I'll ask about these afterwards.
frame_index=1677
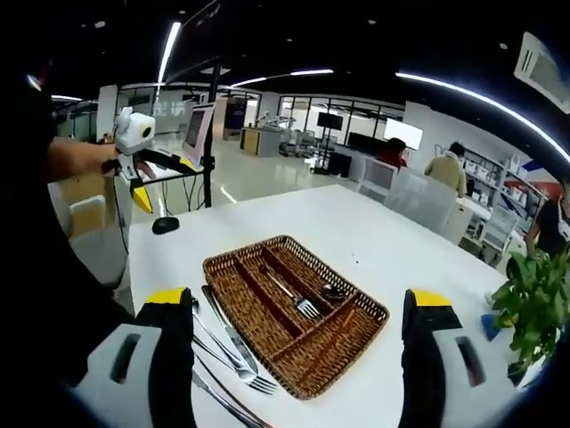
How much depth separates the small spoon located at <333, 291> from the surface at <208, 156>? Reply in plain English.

Around 35.2 cm, I think.

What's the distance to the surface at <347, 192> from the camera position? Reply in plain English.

Depth: 114.3 cm.

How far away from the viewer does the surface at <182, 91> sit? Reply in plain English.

I'd estimate 480.3 cm.

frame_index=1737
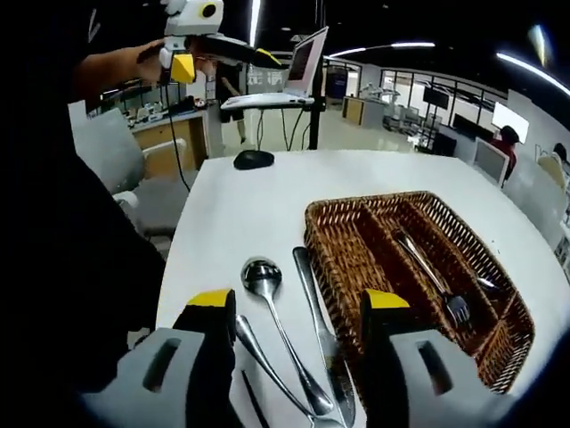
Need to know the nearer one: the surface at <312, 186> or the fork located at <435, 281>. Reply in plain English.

The nearer one is the fork located at <435, 281>.

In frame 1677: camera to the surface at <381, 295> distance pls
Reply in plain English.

Roughly 42.0 cm from the viewpoint.

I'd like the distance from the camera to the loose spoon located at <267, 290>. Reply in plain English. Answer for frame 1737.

Looks like 18.1 cm.

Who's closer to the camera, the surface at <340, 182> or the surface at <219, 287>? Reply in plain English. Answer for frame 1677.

It's the surface at <219, 287>.

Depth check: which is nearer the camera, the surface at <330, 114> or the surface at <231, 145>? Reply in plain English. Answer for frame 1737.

The surface at <231, 145> sits closer.

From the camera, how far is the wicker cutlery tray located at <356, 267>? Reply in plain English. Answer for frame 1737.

I'd say 21.4 cm.

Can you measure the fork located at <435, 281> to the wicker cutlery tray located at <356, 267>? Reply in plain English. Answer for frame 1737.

Around 11.3 cm.

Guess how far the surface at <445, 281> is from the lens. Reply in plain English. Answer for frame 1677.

Roughly 47.3 cm from the viewpoint.

